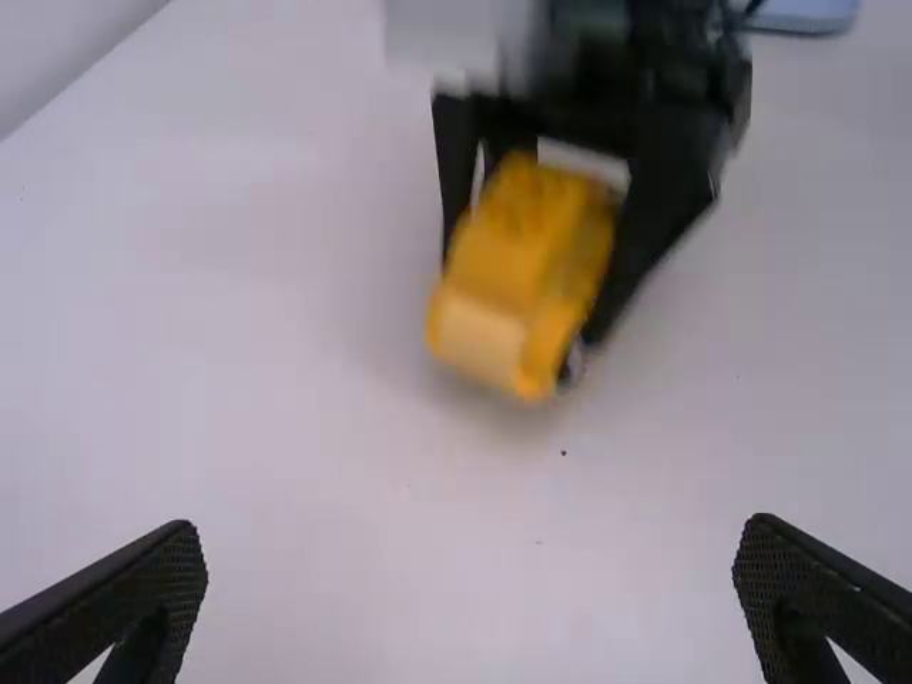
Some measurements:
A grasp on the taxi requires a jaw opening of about 2.1 in.
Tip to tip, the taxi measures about 3.2 in.
